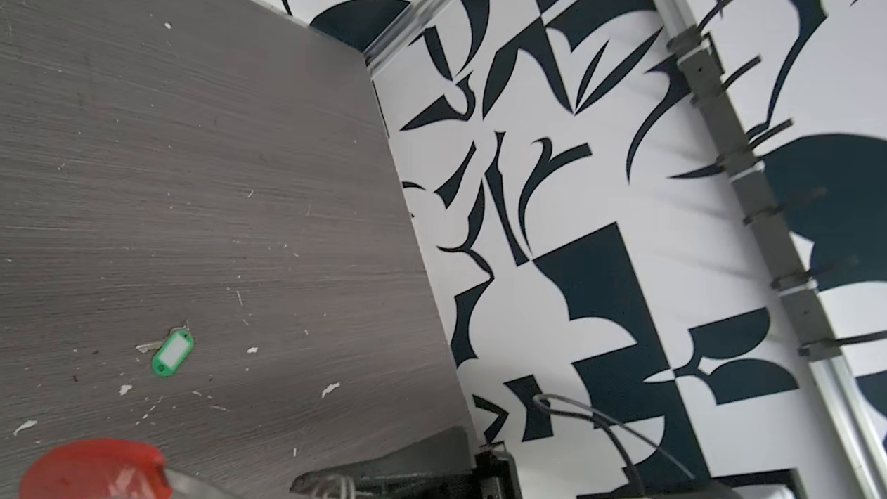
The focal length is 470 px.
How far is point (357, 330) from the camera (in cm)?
65.1
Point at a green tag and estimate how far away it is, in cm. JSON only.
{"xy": [175, 348], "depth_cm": 45.4}
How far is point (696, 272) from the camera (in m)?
0.619
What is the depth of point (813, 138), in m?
0.538
